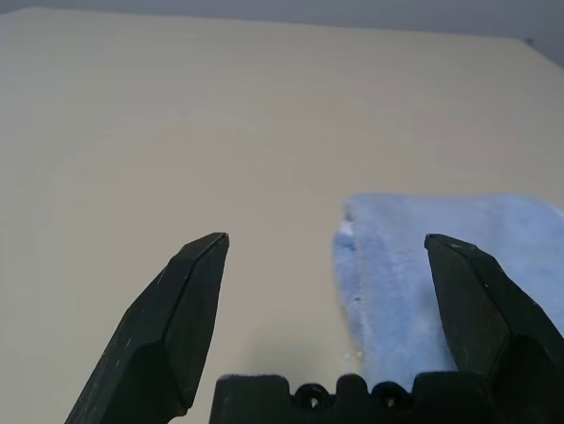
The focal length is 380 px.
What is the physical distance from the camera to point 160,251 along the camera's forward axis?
230 mm

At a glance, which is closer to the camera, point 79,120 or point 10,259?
point 10,259

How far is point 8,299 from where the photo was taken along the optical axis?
0.643 ft

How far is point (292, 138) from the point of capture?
1.214 feet

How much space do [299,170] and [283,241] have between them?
0.094 metres

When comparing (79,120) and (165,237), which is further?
(79,120)

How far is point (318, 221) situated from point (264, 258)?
5.3 centimetres

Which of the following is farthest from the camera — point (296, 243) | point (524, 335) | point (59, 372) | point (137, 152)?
point (137, 152)

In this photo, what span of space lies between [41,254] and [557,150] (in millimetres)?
449

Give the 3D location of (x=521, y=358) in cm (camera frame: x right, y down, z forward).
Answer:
(5.0, 3.0, 7.6)

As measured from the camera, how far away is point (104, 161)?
0.322m

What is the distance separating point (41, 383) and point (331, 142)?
0.293 meters

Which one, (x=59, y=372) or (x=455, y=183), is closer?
(x=59, y=372)

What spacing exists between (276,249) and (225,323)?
0.062 m

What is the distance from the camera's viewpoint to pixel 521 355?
0.249 feet

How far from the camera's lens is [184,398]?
0.282ft

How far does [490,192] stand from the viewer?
0.297m

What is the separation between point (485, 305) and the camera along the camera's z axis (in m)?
0.086

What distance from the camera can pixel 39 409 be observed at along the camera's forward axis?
0.150m

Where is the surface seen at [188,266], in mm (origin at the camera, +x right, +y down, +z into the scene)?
(-24, 14, 98)

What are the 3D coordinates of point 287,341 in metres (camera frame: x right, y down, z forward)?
(0.003, 0.062, 0.180)

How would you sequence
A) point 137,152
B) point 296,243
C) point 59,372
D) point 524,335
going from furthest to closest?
point 137,152 → point 296,243 → point 59,372 → point 524,335

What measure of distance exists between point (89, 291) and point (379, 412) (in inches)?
7.32
